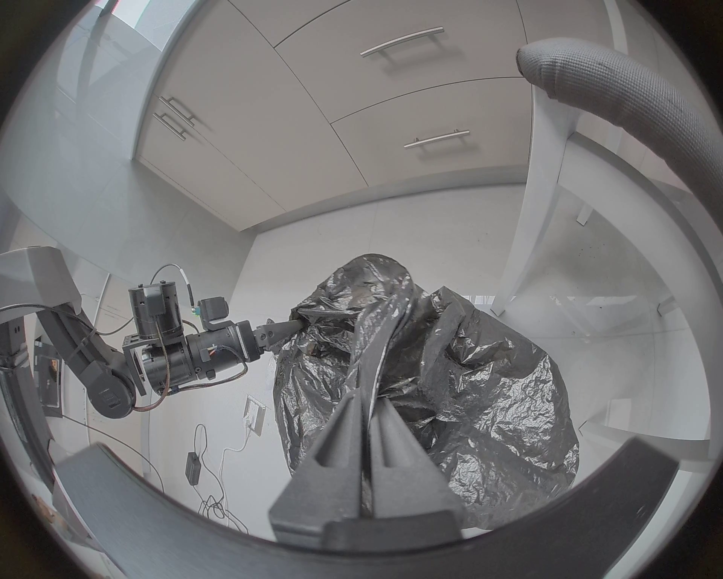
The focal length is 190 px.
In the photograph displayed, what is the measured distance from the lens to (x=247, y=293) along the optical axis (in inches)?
33.72

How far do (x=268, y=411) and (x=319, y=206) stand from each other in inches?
31.20

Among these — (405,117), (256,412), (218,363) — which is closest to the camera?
(218,363)

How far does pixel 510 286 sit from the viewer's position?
0.256 m

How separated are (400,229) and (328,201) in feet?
1.077

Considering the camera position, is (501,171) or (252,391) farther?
(252,391)

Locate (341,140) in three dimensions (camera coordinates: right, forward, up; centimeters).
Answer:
(-4.8, 42.1, 37.9)

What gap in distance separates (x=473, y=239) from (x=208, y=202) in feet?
3.466

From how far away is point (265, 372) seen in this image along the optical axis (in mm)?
620

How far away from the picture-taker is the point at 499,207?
45.5 centimetres

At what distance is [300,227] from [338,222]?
0.222 metres

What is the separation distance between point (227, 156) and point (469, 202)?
30.51 inches

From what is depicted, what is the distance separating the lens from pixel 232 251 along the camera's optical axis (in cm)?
91.8

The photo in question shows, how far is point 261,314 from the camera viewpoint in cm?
74.4

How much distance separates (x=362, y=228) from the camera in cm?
65.7

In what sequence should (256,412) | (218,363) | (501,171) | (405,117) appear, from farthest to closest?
(256,412)
(501,171)
(405,117)
(218,363)

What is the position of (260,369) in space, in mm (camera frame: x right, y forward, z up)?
(-368, 637, -292)

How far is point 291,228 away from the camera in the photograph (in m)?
0.882

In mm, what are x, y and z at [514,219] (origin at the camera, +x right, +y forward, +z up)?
(416, 423, 188)

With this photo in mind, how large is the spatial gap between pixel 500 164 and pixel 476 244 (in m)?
0.222

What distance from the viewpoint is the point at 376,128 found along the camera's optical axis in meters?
0.377

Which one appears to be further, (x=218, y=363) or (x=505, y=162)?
(x=505, y=162)
